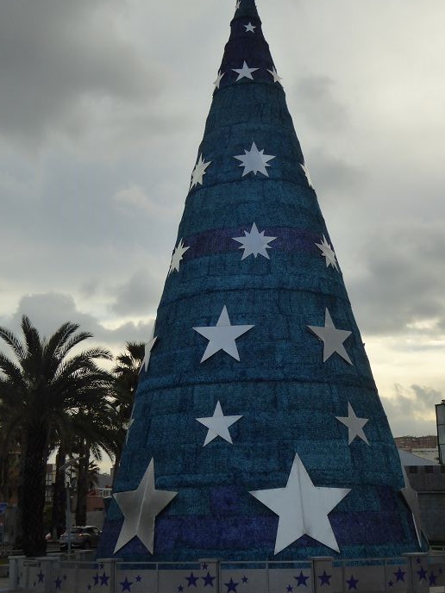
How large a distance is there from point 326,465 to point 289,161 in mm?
9477

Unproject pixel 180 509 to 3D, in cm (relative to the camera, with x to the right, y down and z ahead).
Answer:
(-105, 537, 1962)

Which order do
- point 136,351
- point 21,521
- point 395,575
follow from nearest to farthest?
1. point 395,575
2. point 21,521
3. point 136,351

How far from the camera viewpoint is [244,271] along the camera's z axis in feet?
72.0

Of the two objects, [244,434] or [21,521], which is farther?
[21,521]

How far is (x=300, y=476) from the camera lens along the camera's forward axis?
63.5ft

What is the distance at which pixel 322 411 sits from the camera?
803 inches

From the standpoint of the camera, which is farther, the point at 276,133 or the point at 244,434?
the point at 276,133

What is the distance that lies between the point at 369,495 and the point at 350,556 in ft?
5.91

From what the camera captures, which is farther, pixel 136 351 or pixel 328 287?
pixel 136 351

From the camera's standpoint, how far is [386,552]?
19.6m

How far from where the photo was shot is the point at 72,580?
18546 millimetres

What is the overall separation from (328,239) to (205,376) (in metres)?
6.19

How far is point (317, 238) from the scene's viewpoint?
2320 cm

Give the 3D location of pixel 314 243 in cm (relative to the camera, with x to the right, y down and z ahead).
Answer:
(272, -157, 2294)

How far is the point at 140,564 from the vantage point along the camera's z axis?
1943 centimetres

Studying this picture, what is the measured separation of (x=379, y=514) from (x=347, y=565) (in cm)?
180

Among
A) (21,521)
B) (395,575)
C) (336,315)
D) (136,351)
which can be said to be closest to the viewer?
(395,575)

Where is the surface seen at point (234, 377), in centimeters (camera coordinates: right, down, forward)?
(31, 214, 2059)

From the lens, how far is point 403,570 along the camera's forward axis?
18.2 m

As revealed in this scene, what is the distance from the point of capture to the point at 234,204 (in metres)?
23.0

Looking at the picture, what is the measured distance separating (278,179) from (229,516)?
10040mm

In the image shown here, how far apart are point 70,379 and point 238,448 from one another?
15954 millimetres
